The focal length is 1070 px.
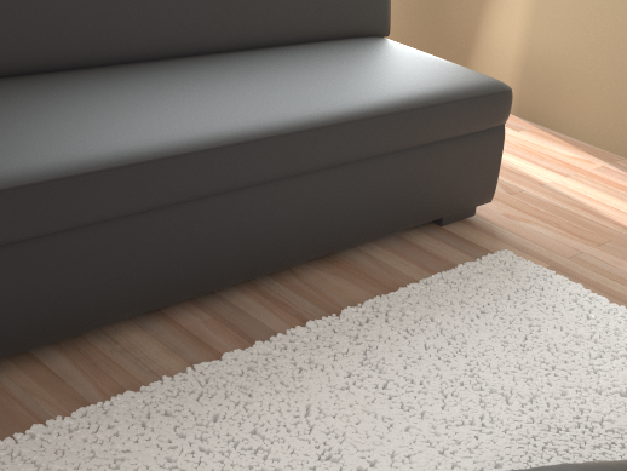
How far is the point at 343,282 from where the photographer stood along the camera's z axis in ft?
9.66

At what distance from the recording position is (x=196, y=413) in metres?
2.28

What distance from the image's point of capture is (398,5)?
4869 millimetres

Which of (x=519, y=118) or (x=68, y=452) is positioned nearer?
(x=68, y=452)

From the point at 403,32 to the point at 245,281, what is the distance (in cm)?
233

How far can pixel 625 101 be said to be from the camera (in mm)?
4099

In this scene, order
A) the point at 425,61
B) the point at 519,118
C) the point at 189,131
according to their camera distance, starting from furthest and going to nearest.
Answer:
1. the point at 519,118
2. the point at 425,61
3. the point at 189,131

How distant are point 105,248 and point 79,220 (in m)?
0.13

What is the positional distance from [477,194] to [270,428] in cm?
135

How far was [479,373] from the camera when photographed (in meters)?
2.53

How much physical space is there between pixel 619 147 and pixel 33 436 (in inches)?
108

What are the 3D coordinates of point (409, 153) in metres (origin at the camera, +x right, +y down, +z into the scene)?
(0.27, -0.23, 3.04)

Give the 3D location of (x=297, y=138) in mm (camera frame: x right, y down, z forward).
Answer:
(-41, -241, 2655)

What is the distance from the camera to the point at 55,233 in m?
2.32

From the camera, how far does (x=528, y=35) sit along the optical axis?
437cm

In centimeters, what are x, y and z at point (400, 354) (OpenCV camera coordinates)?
(21, 28, 257)

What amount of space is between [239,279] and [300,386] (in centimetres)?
44

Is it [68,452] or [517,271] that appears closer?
[68,452]

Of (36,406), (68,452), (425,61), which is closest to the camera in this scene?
(68,452)

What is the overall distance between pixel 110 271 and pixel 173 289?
8.0 inches

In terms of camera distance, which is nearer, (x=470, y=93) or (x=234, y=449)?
(x=234, y=449)

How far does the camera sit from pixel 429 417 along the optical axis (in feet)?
7.74

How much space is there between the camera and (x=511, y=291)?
292 centimetres
